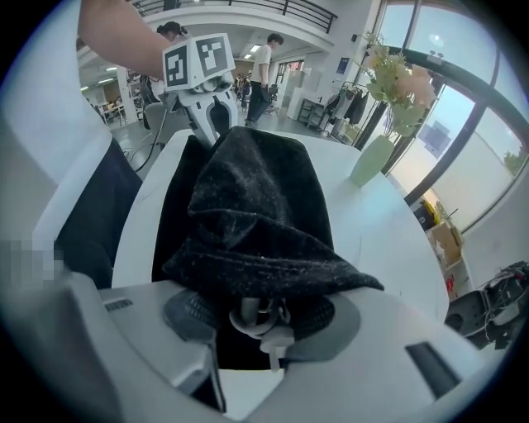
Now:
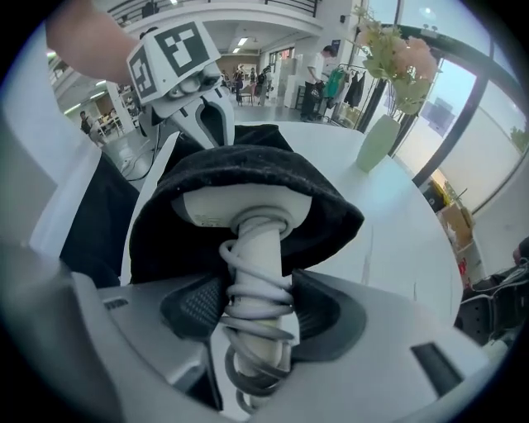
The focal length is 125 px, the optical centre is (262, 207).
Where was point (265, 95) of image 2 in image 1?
[270, 104]
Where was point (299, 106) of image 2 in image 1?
[301, 118]
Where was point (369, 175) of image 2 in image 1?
[361, 190]
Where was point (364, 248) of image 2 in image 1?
[352, 257]
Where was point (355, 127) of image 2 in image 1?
[353, 144]
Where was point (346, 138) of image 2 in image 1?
[343, 154]
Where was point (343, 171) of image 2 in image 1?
[337, 185]
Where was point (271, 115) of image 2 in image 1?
[273, 124]
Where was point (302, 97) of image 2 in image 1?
[306, 110]
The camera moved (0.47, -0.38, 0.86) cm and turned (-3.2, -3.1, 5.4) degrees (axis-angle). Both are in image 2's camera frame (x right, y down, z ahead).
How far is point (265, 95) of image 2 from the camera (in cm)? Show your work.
Same point in image 1: (270, 104)
Lens distortion: too large to triangulate
Depth ~ 310.6 cm
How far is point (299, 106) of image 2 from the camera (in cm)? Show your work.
Same point in image 1: (301, 118)
Lens distortion: too large to triangulate
Depth ~ 286.3 cm
